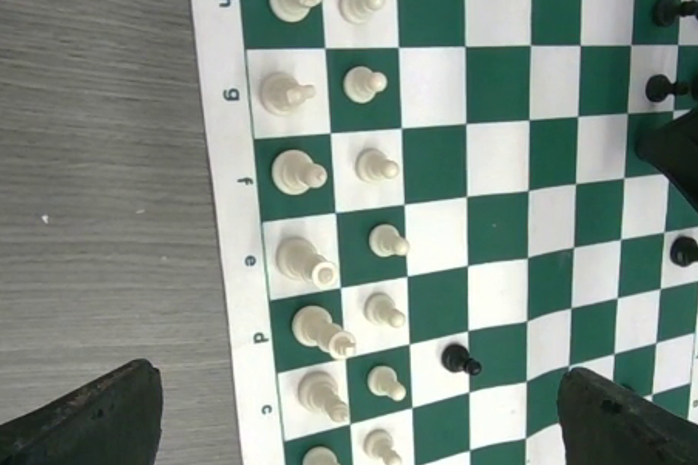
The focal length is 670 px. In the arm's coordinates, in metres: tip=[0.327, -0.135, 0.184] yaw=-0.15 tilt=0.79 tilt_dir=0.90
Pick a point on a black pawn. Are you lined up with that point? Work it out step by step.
Black pawn: pixel (457, 362)
Where the gripper would land, going straight down: (193, 268)
Gap right in the image ≈ 0.137 m
Gap up in the image ≈ -0.061 m
Image right, in the arm's axes = (cos(yaw), sin(yaw)) = (cos(-0.15), sin(-0.15)) = (0.989, -0.149)
Image up, in the arm's axes = (-sin(yaw), cos(yaw)) = (0.149, 0.989)
Move = gap right × image right + gap up × image up = 0.137 × (0.989, -0.149) + (-0.061) × (0.149, 0.989) = (0.126, -0.081) m
New position = tip + move = (0.327, -0.135) + (0.126, -0.081) = (0.453, -0.216) m
Length of the move = √(0.126² + (-0.081)²) = 0.150 m
Lined up (within 0.02 m)? 0.150 ≥ 0.02, so no
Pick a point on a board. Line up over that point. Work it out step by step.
Board: pixel (516, 45)
Where the gripper would land, going straight down: (193, 268)
Gap right in the image ≈ 0.165 m
Gap up in the image ≈ 0.103 m
Image right, in the arm's axes = (cos(yaw), sin(yaw)) = (cos(-0.15), sin(-0.15)) = (0.989, -0.149)
Image up, in the arm's axes = (-sin(yaw), cos(yaw)) = (0.149, 0.989)
Move = gap right × image right + gap up × image up = 0.165 × (0.989, -0.149) + 0.103 × (0.149, 0.989) = (0.179, 0.077) m
New position = tip + move = (0.327, -0.135) + (0.179, 0.077) = (0.506, -0.058) m
Length of the move = √(0.179² + 0.077²) = 0.195 m
Already lined up (within 0.02 m)? 0.195 ≥ 0.02, so no
